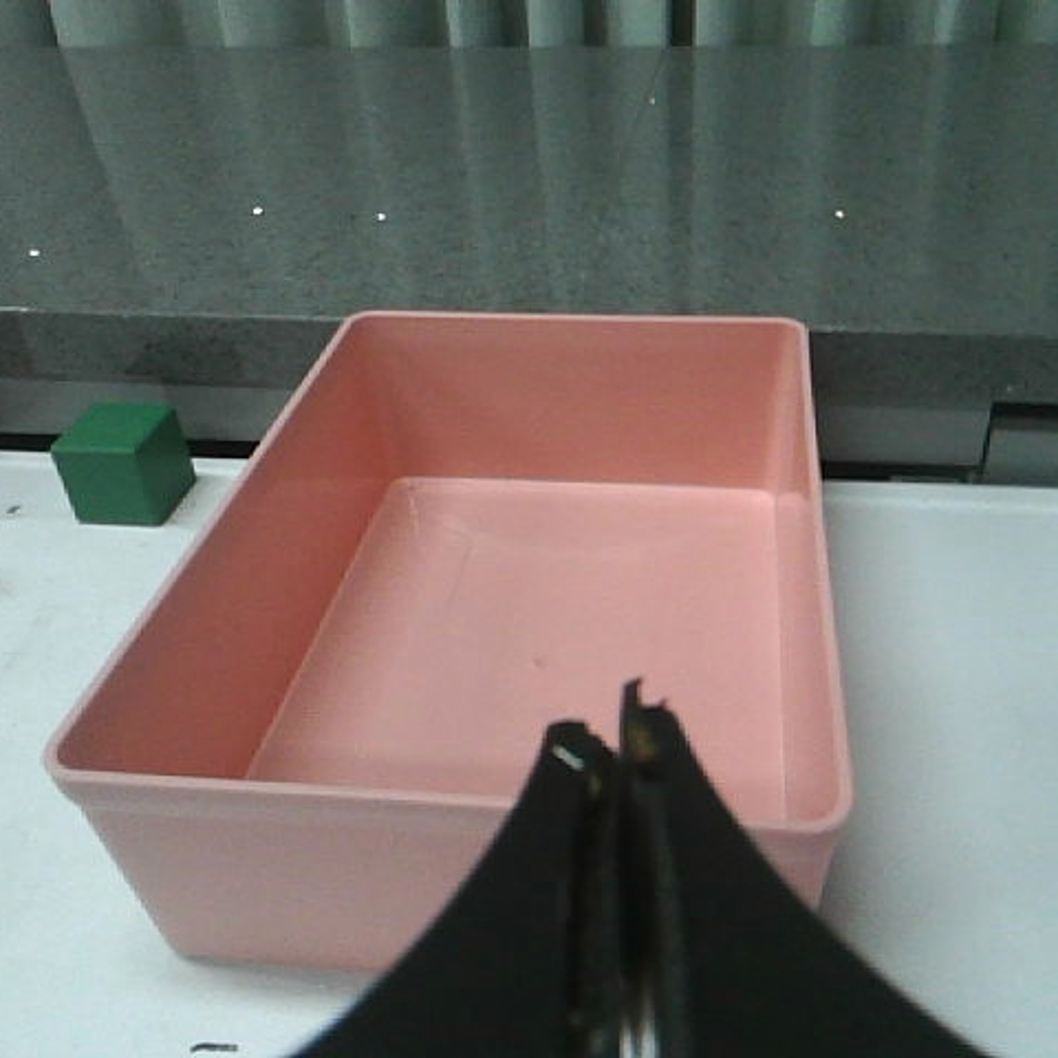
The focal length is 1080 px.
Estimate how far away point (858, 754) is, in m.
0.451
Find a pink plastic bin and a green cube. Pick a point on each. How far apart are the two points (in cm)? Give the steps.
Pink plastic bin: at (497, 519), depth ≈ 58.5 cm
Green cube: at (124, 457), depth ≈ 57.5 cm
Gap in the image plane ≈ 19.7 cm
Depth gap = 58.5 - 57.5 = 1.0 cm
Distance = √(gap in the image plane² + depth gap²) = √(19.7² + 1.0²) = 19.7 cm
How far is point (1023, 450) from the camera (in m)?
0.605
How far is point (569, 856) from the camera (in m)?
0.085
